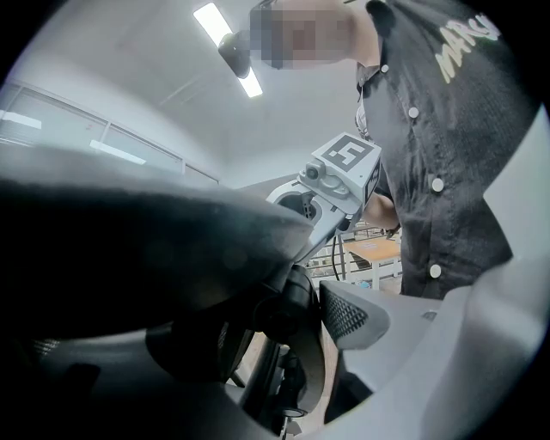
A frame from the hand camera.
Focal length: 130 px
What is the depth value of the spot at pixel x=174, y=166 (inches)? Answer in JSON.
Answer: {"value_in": 60.5}
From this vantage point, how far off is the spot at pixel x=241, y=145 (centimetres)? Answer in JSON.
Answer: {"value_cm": 243.1}
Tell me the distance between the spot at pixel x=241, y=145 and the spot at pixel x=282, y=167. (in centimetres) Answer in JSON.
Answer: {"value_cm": 101.6}
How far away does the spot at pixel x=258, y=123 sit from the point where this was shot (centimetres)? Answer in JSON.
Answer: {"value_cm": 223.8}
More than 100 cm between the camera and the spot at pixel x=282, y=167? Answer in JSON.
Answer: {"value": true}
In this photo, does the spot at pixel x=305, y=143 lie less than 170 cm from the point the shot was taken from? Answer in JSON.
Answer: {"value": false}
